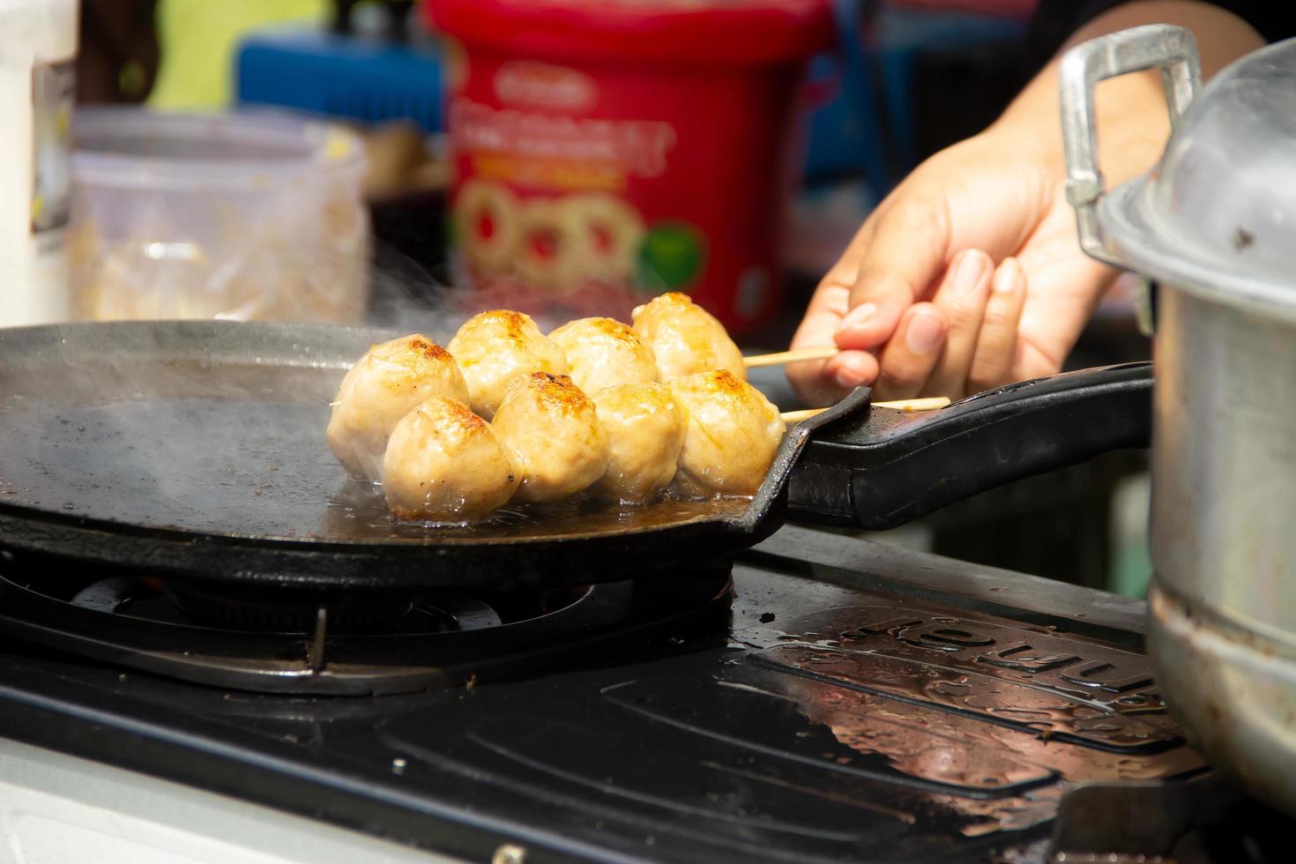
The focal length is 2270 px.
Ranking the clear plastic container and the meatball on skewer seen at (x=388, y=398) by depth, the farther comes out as the clear plastic container.
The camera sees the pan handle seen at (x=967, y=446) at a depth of 611 mm.
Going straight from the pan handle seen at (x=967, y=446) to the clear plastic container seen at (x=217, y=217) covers 422 mm.
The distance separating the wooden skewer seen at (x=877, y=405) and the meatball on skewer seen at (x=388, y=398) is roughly 141 mm.
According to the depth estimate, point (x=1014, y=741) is 567 mm from the camera.
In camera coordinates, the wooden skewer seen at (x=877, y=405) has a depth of 654 mm.
